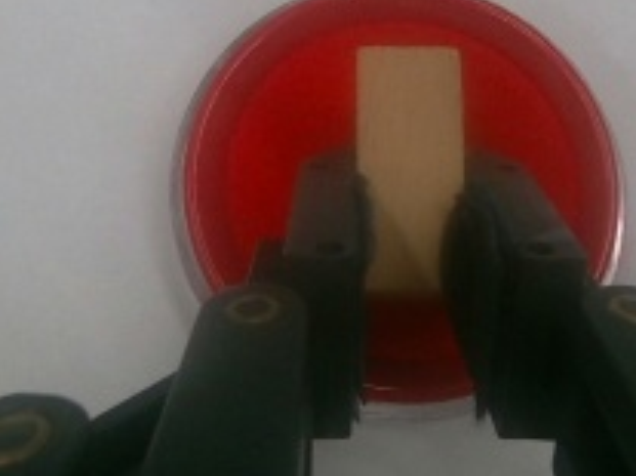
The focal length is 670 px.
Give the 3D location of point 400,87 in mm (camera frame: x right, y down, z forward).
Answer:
(12, -21, 93)

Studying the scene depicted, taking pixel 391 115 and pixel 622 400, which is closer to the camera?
pixel 622 400

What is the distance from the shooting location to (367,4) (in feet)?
0.398

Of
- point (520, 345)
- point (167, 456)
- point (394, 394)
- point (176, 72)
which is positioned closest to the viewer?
point (167, 456)

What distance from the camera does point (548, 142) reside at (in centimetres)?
11.9

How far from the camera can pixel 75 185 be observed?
5.06 inches

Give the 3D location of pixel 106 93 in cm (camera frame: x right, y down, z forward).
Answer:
(-4.2, -2.9, 13.2)

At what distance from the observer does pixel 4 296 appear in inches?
4.91

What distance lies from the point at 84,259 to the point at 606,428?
0.095 metres

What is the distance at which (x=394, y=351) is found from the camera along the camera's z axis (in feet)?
0.318

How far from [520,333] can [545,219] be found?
0.015m

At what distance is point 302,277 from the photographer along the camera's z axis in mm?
77

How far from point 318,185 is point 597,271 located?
0.053 meters

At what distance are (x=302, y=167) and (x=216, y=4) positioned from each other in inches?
1.77

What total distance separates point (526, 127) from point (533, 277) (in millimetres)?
55

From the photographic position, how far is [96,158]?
0.130 m

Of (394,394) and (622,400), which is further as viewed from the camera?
(394,394)

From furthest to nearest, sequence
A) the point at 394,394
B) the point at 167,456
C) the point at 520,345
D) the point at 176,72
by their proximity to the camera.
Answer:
the point at 176,72 → the point at 394,394 → the point at 520,345 → the point at 167,456

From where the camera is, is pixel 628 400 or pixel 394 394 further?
pixel 394 394

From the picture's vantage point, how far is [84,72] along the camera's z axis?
0.133 meters

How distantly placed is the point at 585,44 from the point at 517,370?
0.287 feet

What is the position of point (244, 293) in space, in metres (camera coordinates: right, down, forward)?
(-0.008, 0.006, 0.075)

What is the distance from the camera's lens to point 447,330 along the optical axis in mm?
95
